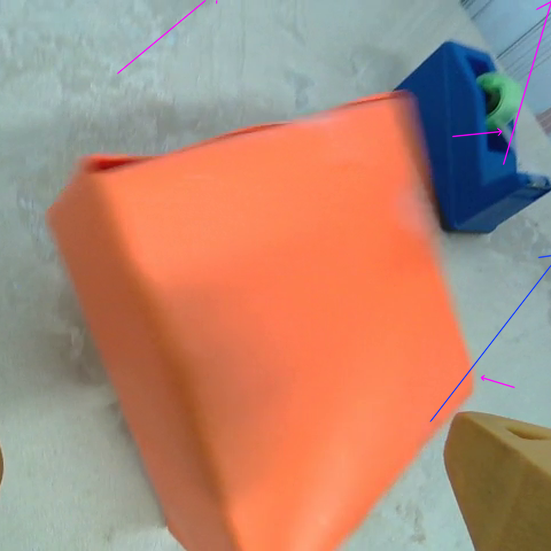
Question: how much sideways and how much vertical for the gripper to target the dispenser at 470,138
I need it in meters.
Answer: Right 0.202 meters; up 0.012 meters.

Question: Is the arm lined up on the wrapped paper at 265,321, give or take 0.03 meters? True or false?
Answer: True.

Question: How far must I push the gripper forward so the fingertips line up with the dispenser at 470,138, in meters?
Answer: Approx. 0.300 meters.

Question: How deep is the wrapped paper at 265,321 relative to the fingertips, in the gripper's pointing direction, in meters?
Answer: Approx. 0.057 meters.

